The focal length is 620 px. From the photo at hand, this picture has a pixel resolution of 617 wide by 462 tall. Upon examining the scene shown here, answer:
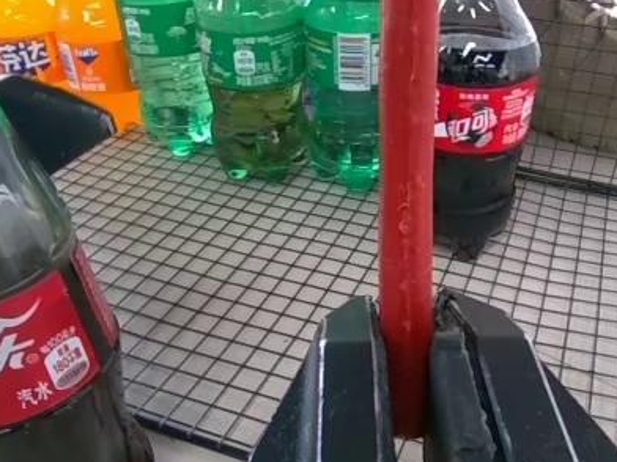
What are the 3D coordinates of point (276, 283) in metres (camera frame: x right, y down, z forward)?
(-0.015, 0.026, 0.305)

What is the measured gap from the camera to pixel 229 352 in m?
0.264

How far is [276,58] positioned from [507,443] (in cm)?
30.3

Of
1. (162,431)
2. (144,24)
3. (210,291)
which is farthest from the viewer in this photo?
(144,24)

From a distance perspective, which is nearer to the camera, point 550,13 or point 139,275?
point 139,275

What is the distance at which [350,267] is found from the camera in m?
0.313

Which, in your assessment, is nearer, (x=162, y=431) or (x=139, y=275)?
(x=162, y=431)

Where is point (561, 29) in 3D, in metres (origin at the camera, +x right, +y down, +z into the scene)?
(0.164, -0.131, 0.397)

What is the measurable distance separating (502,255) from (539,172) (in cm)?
9.2

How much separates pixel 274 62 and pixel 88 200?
137 millimetres

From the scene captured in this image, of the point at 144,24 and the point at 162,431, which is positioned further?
the point at 144,24

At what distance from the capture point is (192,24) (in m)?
0.365

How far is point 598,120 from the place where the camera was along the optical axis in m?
0.406

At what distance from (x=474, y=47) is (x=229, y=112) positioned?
0.151 meters

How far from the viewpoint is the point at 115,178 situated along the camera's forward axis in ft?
1.289

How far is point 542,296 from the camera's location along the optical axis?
11.53 inches

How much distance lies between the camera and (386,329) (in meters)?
0.081

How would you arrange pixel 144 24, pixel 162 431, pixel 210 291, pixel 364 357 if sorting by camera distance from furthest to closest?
pixel 144 24, pixel 210 291, pixel 162 431, pixel 364 357

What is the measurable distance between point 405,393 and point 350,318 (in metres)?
0.012

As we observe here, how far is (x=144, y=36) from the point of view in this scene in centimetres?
36.9

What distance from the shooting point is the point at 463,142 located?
0.275 m

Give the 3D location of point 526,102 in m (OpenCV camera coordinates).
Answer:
(0.097, -0.057, 0.272)

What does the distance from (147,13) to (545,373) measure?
13.55 inches
